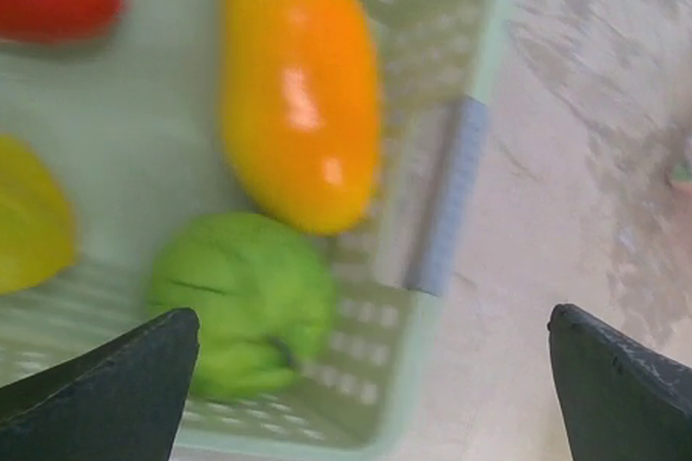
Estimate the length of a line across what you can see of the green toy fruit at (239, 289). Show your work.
True size ≈ 6.9 cm
Edges: (203, 217), (287, 385)
Size in the image = √((287 - 203)² + (385 - 217)²) = 188 px
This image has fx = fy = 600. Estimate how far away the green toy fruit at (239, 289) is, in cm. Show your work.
Distance from the camera = focal length · true size / size in the image = 600 · 6.9 / 188 = 22.0 cm
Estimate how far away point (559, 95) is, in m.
0.381
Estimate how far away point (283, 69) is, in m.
0.225
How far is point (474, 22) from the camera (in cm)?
24.7
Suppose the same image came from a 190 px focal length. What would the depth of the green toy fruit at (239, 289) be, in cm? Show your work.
Distance from the camera = focal length · true size / size in the image = 190 · 6.9 / 188 = 7.0 cm
